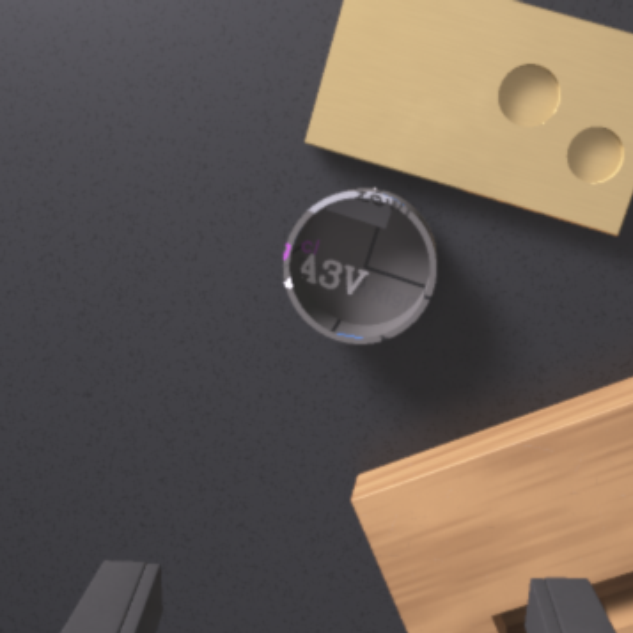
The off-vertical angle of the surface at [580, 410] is 1 deg.
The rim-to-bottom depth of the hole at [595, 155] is 0.6 centimeters.
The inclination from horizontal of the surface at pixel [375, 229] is 0 deg.
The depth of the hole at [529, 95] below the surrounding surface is 0.6 centimeters.
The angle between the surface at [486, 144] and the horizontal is 0 deg.
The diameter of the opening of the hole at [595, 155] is 2.1 centimeters.
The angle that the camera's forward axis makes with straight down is 13 deg.
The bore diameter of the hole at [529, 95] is 2.3 centimeters.
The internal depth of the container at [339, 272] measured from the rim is 2.5 centimeters.
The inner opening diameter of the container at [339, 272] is 5.3 centimeters.
